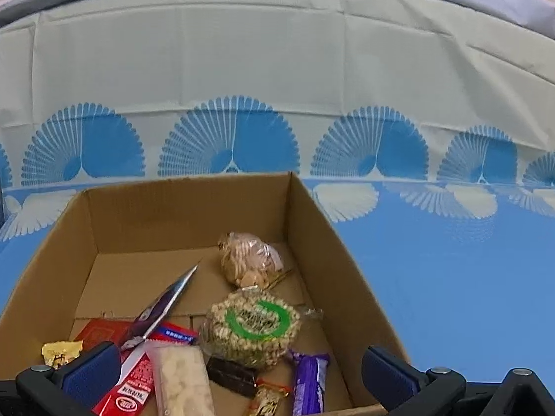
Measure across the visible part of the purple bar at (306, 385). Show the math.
True size ≈ 2.6 cm
Opposite edges: (293, 385), (325, 385)
Size in pixels = 325 - 293 = 32 px
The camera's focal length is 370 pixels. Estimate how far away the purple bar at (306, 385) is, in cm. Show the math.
Distance from the camera = focal length · true size / size in pixels = 370 · 2.6 / 32 = 30.1 cm
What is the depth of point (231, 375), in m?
0.304
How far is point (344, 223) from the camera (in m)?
0.601
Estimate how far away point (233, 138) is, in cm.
69.1
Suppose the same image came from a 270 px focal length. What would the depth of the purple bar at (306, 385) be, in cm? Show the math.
Distance from the camera = focal length · true size / size in pixels = 270 · 2.6 / 32 = 21.9 cm
